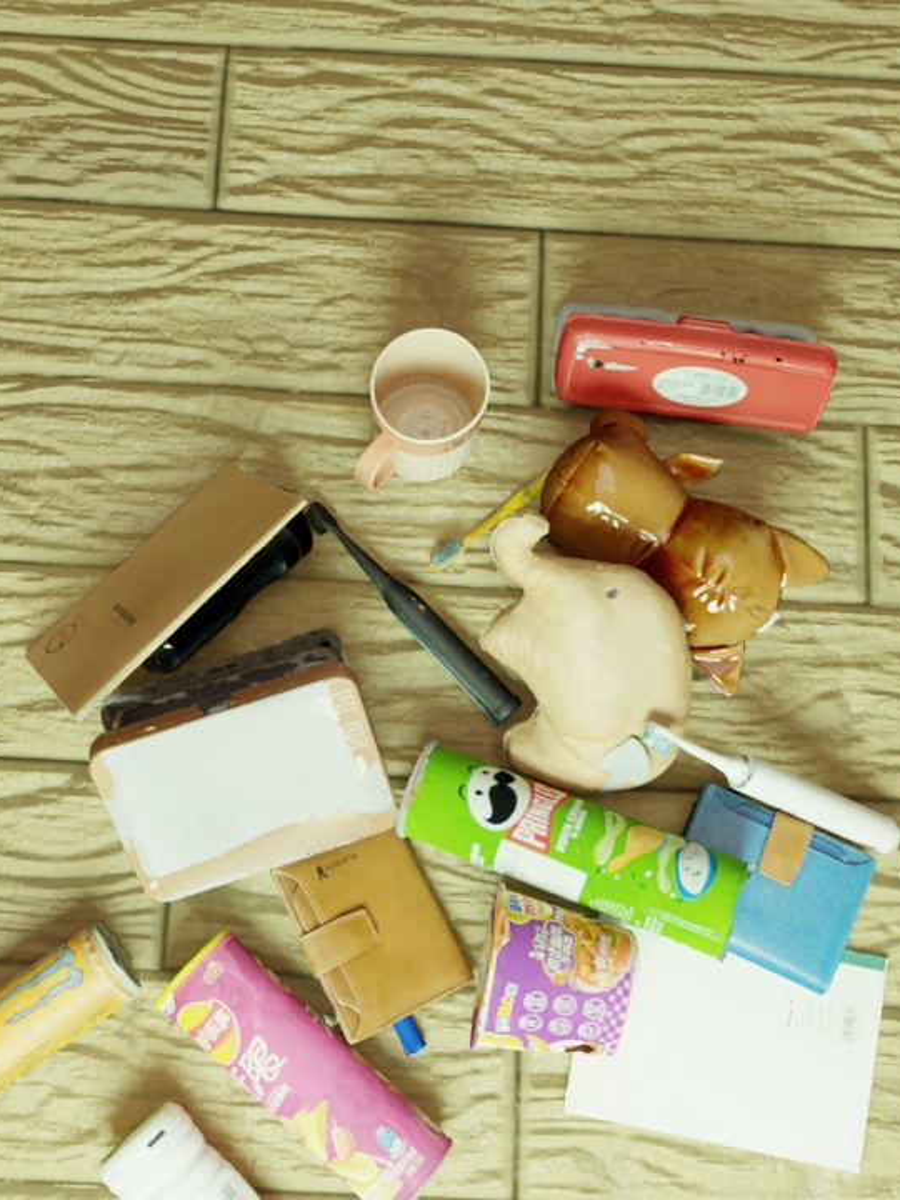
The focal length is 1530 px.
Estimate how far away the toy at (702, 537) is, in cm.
108.4
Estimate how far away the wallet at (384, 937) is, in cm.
104.6
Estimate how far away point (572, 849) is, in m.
1.001
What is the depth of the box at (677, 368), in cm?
113.9
